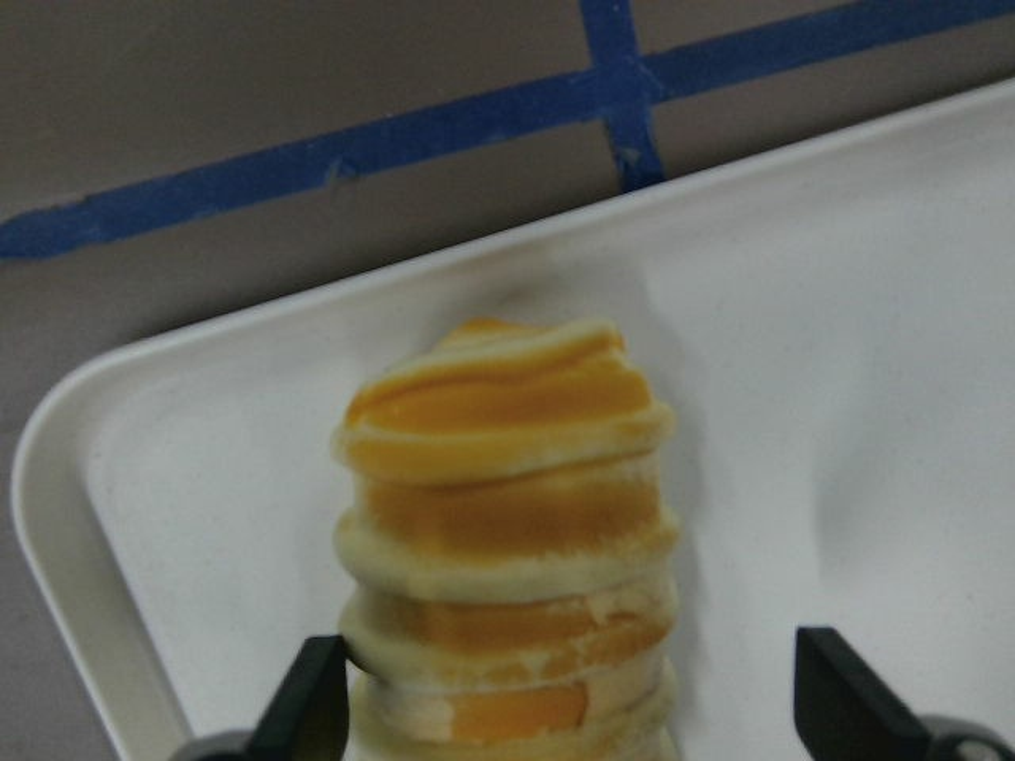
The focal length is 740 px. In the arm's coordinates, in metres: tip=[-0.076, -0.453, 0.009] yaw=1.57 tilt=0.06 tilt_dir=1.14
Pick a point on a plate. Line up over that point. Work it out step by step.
Plate: at (809, 294)
Where the gripper would land: (565, 647)
Offset right in the image ≈ 0.056 m
Offset up in the image ≈ 0.076 m
Image right, in the arm's axes = (cos(yaw), sin(yaw)) = (cos(1.57), sin(1.57)) = (0.001, 1.000)
Image up, in the arm's axes = (-sin(yaw), cos(yaw)) = (-1.000, 0.001)
Move = offset right × image right + offset up × image up = 0.056 × (0.001, 1.000) + 0.076 × (-1.000, 0.001) = (-0.076, 0.056) m
Target = tip + move = (-0.076, -0.453) + (-0.076, 0.056) = (-0.152, -0.397) m
Distance to move = √((-0.076)² + 0.056²) = 0.094 m
Lined up to begin with (within 0.02 m)? 0.094 ≥ 0.02, so no
